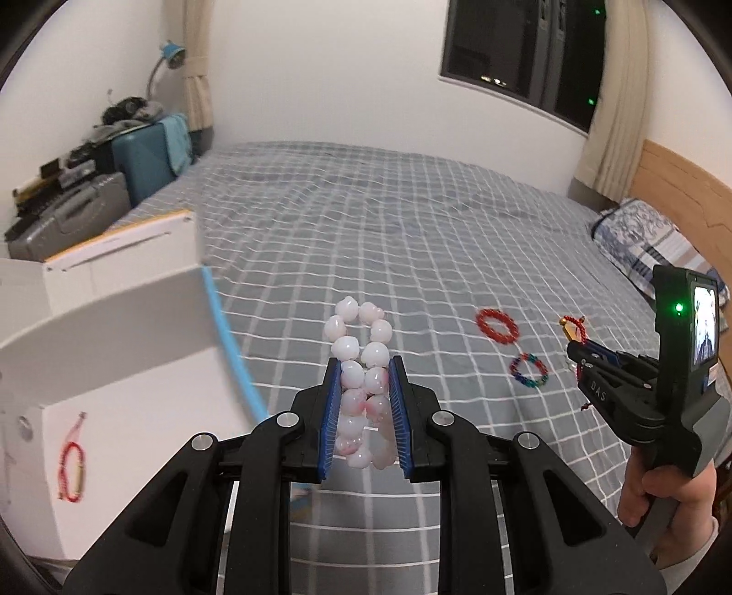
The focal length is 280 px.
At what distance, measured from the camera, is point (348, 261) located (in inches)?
20.15

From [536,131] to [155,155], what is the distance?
1.55 metres

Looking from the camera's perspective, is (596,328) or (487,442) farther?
(596,328)

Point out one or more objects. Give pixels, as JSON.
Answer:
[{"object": "open box", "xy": [115, 357]}]

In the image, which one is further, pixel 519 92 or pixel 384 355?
pixel 519 92

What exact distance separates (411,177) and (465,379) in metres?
0.79

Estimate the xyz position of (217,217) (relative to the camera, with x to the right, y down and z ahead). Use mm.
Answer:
(-366, -209, 610)

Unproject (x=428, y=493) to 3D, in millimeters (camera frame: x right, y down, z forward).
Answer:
(63, 186, 222)

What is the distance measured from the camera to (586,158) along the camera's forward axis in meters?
0.88

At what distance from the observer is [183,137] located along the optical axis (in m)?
0.81

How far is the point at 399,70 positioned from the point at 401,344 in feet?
3.51

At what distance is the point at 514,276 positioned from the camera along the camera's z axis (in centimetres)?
56.5

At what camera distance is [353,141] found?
1.03 m

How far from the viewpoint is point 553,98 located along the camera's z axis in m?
0.83

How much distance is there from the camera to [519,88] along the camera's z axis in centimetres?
84.1

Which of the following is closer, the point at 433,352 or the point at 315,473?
the point at 315,473

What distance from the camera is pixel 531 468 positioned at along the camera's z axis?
5.0 cm

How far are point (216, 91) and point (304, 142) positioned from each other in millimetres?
497
